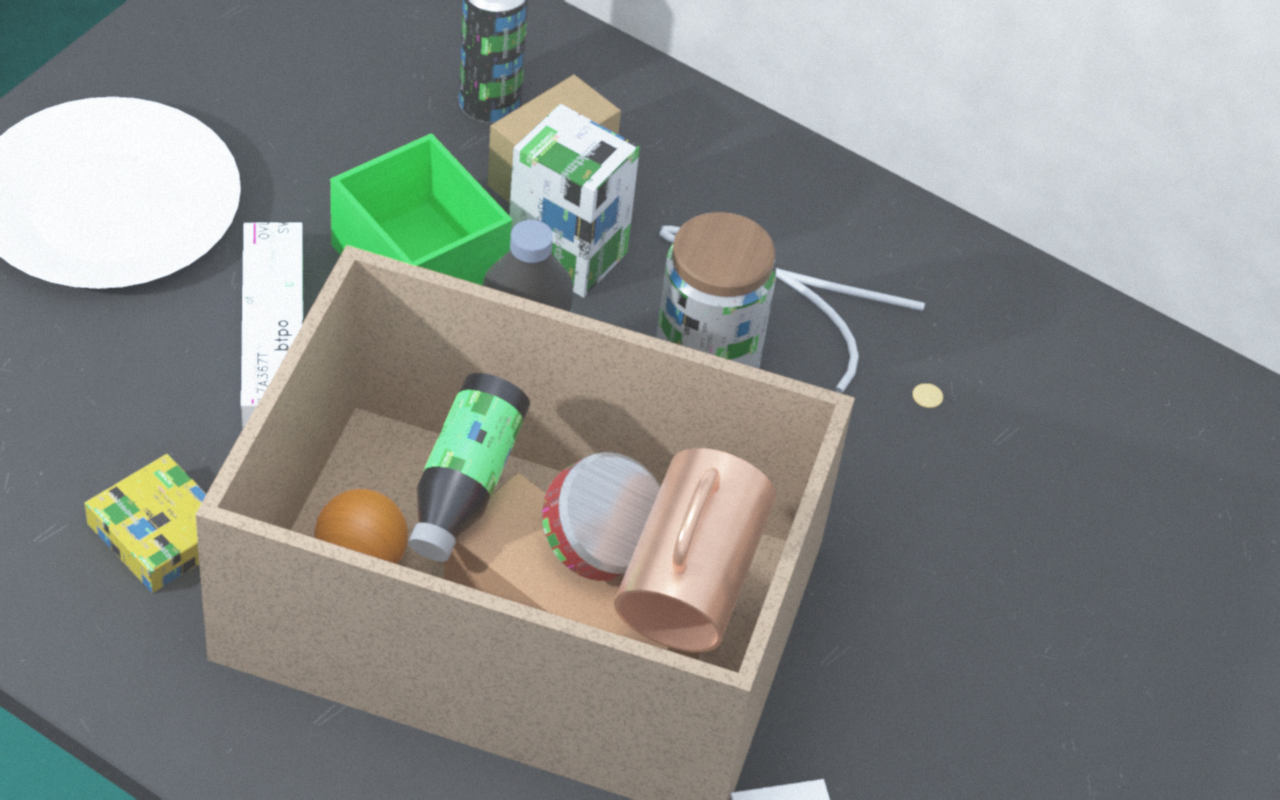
In the real scene, the box at pixel (577,192) and point (740,751) are separated by 0.5 m, point to point.
In the real scene, point (830,321) and the bin at pixel (420,212) are separated by 0.3 m, point to point.
In the real scene, point (394,375) and point (130,198) are separated by 0.3 m, point to point.
